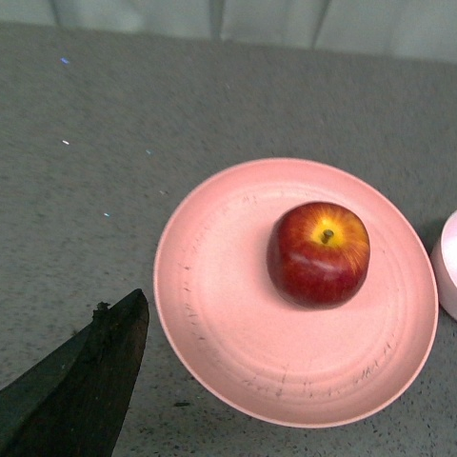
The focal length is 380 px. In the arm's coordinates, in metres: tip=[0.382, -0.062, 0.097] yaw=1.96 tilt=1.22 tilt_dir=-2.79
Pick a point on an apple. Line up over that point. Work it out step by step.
Apple: pixel (319, 249)
Going straight down, the gripper lands at: (247, 449)
Error right in the image ~ 0.038 m
Error up in the image ~ 0.106 m
Image right, in the arm's axes = (cos(yaw), sin(yaw)) = (cos(1.96), sin(1.96)) = (-0.379, 0.925)
Image up, in the arm's axes = (-sin(yaw), cos(yaw)) = (-0.925, -0.379)
Move = error right * image right + error up * image up = 0.038 * (-0.379, 0.925) + 0.106 * (-0.925, -0.379) = (-0.112, -0.005) m
New position = tip + move = (0.382, -0.062) + (-0.112, -0.005) = (0.270, -0.067) m
Distance to move = sqrt((-0.112)**2 + (-0.005)**2) = 0.112 m
Lined up to begin with (within 0.02 m)? 0.112 >= 0.02, so no
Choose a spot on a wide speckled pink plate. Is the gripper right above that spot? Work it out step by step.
Wide speckled pink plate: pixel (291, 366)
Going straight down, the gripper lands at: (247, 449)
Error right in the image ~ 0.030 m
Error up in the image ~ 0.056 m
Image right, in the arm's axes = (cos(yaw), sin(yaw)) = (cos(1.96), sin(1.96)) = (-0.379, 0.925)
Image up, in the arm's axes = (-sin(yaw), cos(yaw)) = (-0.925, -0.379)
Move = error right * image right + error up * image up = 0.030 * (-0.379, 0.925) + 0.056 * (-0.925, -0.379) = (-0.063, 0.007) m
New position = tip + move = (0.382, -0.062) + (-0.063, 0.007) = (0.319, -0.055) m
Distance to move = sqrt((-0.063)**2 + 0.007**2) = 0.063 m
Lined up (within 0.02 m)? 0.063 >= 0.02, so no
